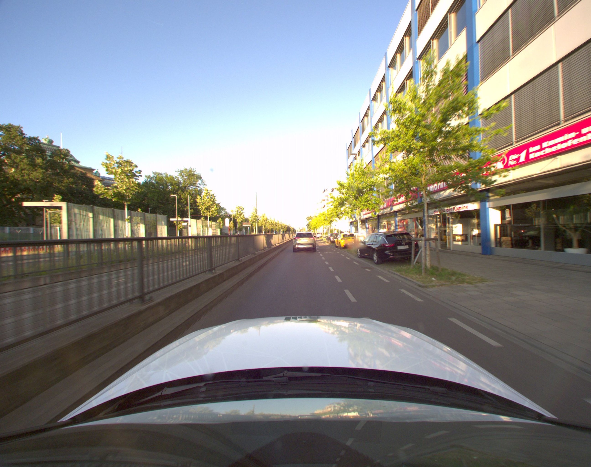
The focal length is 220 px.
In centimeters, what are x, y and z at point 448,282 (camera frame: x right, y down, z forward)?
(406, 136, 605)

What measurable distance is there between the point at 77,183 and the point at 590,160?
66293 millimetres

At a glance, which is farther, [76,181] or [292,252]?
[76,181]

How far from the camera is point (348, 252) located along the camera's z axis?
54.4 feet

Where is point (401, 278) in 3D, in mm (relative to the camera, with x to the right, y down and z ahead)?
(3338, 1493, 7241)

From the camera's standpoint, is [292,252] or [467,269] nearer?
[467,269]

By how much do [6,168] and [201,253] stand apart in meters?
62.3

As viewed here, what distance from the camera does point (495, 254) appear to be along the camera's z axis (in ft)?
32.7

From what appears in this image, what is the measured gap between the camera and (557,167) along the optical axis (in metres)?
6.35

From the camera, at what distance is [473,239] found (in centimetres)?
1197

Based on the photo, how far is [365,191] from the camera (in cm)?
1679

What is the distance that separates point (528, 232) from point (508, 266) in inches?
477

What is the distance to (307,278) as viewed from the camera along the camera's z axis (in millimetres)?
7339

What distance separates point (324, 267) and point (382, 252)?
2.65 meters

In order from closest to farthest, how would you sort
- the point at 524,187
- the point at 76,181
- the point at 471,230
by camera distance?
the point at 524,187, the point at 471,230, the point at 76,181

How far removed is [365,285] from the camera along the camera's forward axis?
6346 mm

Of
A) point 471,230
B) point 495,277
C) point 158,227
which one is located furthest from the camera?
point 158,227

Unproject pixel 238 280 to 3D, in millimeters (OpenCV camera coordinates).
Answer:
(-1800, 1403, 6520)

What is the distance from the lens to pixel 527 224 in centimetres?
1568

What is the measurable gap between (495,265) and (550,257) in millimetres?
1903

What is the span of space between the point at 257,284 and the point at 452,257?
9181 millimetres

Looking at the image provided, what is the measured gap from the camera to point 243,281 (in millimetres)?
6809

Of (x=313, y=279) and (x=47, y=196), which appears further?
(x=47, y=196)
